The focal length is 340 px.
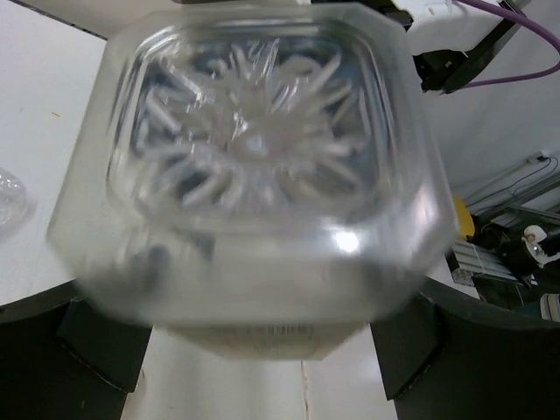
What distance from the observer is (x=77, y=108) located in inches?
22.22

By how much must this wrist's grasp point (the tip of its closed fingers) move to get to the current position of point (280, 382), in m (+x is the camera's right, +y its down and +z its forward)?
(0.016, 0.234, 0.356)

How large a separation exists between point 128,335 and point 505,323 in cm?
10.7

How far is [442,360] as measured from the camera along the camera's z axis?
2.99 inches

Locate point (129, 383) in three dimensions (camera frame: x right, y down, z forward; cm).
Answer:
(-4.8, 5.8, 11.5)

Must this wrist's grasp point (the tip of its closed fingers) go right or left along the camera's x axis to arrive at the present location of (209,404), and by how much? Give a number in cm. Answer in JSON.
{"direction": "left", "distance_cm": 7.7}

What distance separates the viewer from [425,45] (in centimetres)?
35.3

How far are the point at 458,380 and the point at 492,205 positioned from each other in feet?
10.312

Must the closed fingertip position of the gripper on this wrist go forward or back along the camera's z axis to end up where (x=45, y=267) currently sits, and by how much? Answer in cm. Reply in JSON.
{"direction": "forward", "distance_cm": 27.2}

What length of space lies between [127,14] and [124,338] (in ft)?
2.564

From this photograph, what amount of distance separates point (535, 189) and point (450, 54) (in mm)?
2730

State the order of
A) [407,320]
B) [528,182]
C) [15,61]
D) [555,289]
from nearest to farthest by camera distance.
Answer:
[407,320], [15,61], [555,289], [528,182]

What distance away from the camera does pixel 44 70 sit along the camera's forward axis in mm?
571

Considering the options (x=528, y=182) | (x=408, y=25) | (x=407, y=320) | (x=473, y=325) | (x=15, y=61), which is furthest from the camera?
(x=528, y=182)

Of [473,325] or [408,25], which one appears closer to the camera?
[473,325]

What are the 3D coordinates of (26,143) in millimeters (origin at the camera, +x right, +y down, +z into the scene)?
(-355, -101, 488)

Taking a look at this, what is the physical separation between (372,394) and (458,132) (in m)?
1.245

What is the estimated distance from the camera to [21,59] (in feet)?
1.835

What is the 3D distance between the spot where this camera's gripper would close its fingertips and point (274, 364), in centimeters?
42.0

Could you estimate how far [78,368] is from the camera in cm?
8.6

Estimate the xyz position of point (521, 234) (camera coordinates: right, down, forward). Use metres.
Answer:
(0.762, 0.066, 1.046)

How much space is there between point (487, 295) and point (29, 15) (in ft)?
4.145

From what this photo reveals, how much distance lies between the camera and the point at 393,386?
0.355ft

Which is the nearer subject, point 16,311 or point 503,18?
point 16,311

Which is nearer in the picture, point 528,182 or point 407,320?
point 407,320

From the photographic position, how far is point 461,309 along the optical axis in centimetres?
7.8

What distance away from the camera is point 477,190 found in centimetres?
251.5
